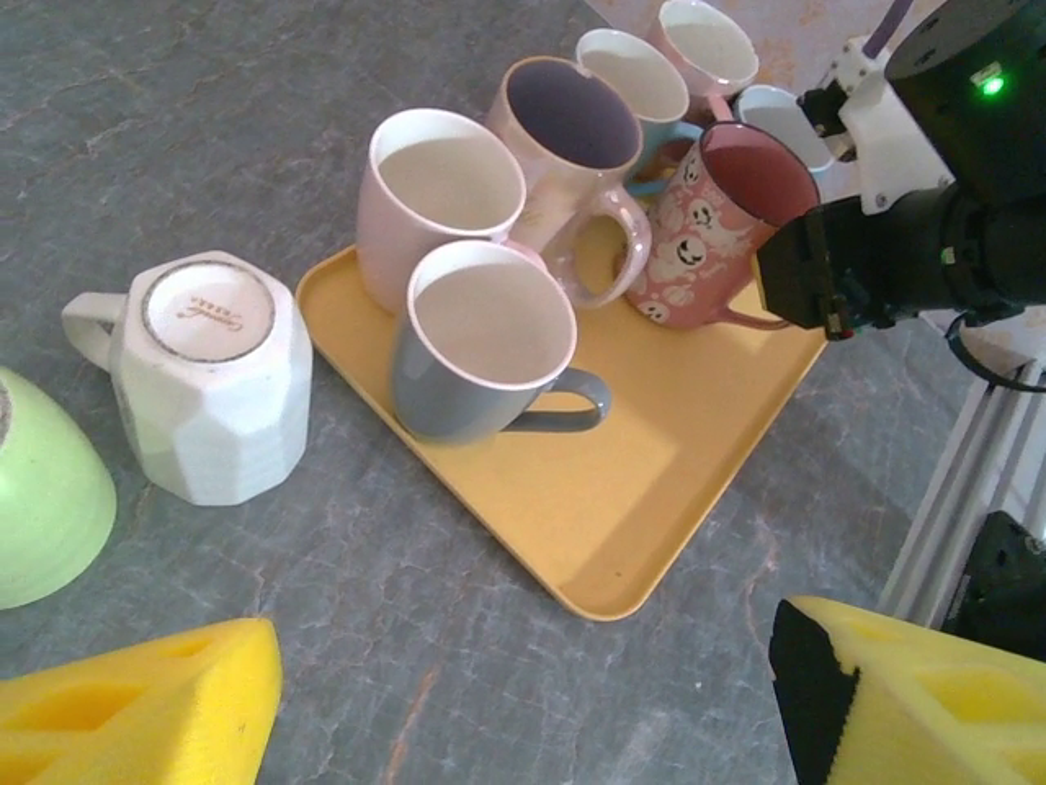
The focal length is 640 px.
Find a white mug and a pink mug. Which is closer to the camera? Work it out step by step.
White mug: at (205, 355), depth ≈ 23.2 cm
Pink mug: at (692, 293), depth ≈ 42.6 cm
Compare the depths: 23.2 < 42.6
Answer: white mug
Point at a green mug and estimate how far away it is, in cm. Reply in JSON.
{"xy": [56, 483], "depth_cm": 23.2}
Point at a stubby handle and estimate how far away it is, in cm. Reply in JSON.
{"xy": [92, 309], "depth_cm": 27.2}
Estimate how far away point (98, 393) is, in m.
0.319
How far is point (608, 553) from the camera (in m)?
0.373
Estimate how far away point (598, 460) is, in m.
0.399
